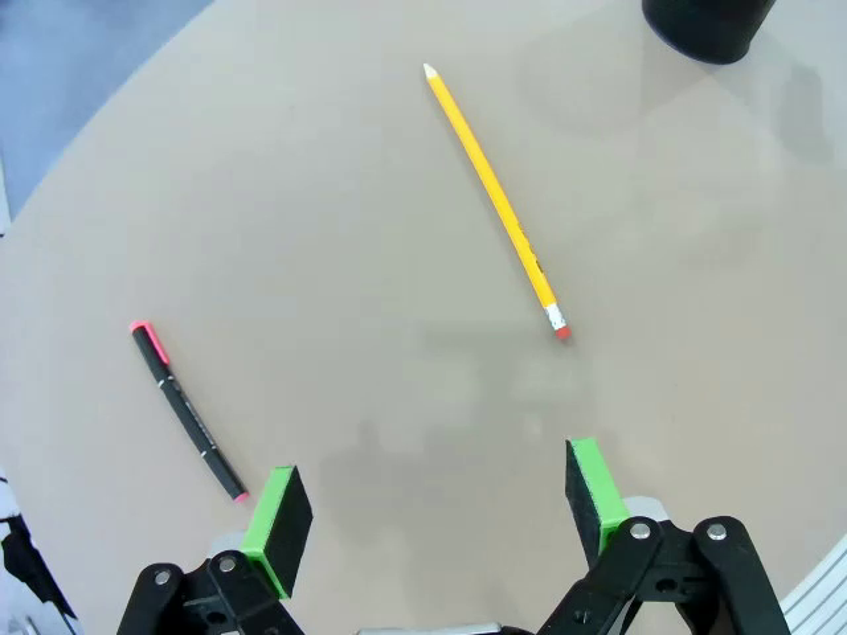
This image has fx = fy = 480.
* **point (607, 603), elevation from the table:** 17 cm.
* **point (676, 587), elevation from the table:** 16 cm.
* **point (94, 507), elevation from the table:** 0 cm.
